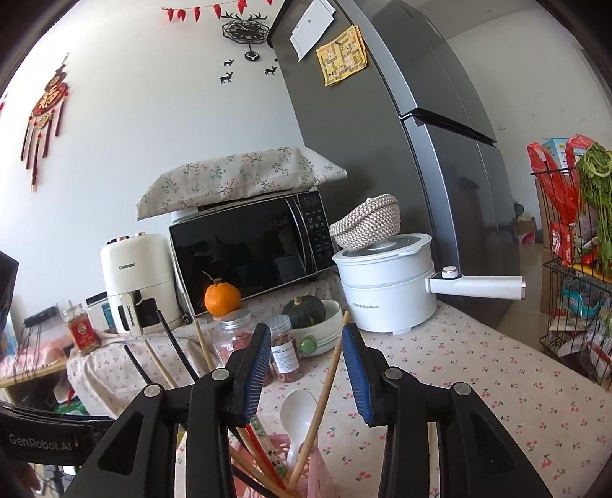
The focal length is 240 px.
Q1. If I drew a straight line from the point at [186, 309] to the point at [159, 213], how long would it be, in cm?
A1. 30.3

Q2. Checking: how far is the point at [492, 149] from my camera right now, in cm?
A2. 73.9

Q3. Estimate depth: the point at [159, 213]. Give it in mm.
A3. 458

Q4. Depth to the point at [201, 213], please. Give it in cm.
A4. 55.4

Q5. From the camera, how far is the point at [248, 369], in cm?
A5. 8.0

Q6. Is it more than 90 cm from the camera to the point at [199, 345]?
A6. no

